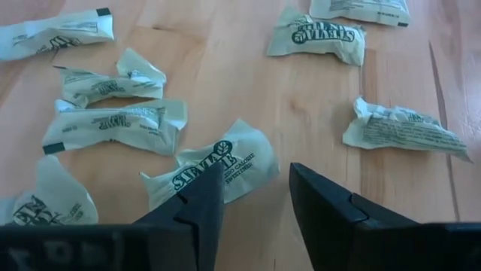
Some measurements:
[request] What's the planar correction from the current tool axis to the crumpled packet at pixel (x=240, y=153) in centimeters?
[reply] 1.0 centimeters left and 0.9 centimeters up
